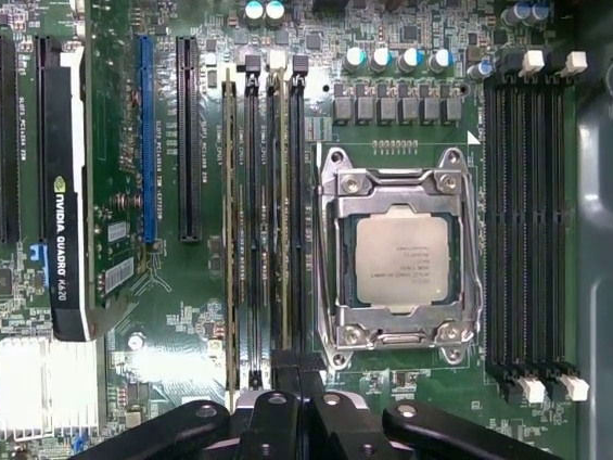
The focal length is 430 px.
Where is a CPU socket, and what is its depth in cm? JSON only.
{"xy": [396, 231], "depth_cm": 19.5}
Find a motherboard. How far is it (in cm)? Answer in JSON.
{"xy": [211, 156], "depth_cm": 19.7}
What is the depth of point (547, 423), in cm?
20.8
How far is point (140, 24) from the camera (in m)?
0.193
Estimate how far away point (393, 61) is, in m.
0.201
